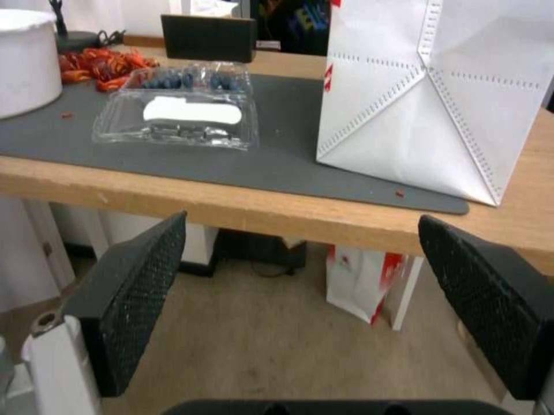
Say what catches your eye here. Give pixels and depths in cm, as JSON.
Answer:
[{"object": "lid", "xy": [175, 119], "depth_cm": 35.6}]

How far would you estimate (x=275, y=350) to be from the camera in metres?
1.105

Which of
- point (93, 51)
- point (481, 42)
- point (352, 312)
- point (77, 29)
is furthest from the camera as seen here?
point (352, 312)

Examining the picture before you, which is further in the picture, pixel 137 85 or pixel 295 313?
pixel 295 313

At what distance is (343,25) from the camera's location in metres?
0.276

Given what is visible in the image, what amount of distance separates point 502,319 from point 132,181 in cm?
31.4

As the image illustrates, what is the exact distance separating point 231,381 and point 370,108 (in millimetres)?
941

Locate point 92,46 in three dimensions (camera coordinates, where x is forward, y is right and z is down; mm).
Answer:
(742, -502, -337)

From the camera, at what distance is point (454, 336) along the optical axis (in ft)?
3.822

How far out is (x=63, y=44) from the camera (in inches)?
27.95

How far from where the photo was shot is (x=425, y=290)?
1320 millimetres

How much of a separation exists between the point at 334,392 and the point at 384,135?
89.0cm

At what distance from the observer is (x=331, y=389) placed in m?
1.014

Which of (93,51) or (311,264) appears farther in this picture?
(311,264)

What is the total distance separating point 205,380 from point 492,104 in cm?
103.4

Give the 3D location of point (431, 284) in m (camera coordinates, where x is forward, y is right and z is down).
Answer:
(1.340, 0.740, 0.260)

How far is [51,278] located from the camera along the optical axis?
1.148 metres

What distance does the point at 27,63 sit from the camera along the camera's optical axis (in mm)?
401
